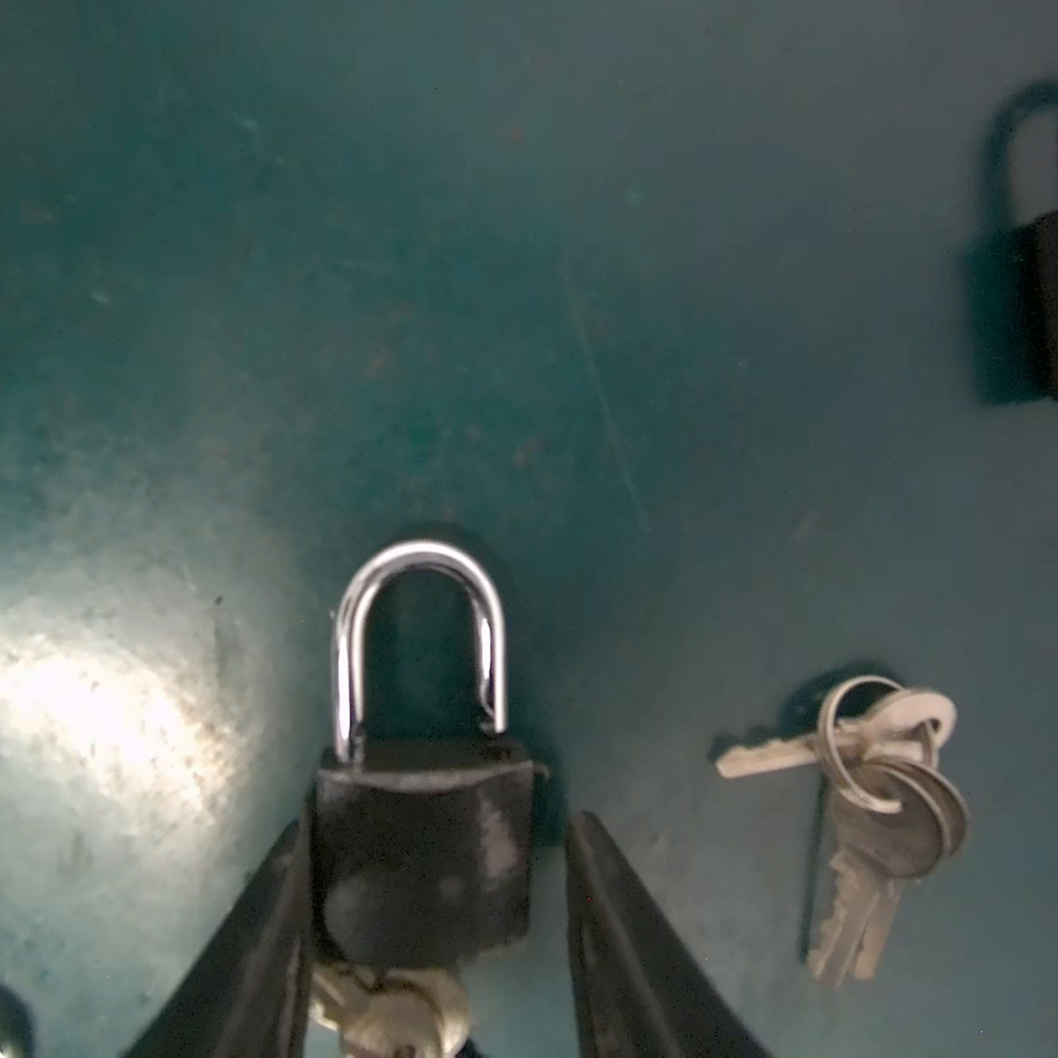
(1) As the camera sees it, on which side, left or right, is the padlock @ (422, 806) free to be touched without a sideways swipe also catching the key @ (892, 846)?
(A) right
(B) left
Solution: (B)
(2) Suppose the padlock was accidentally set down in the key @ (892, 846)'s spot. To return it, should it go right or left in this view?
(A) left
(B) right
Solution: (A)
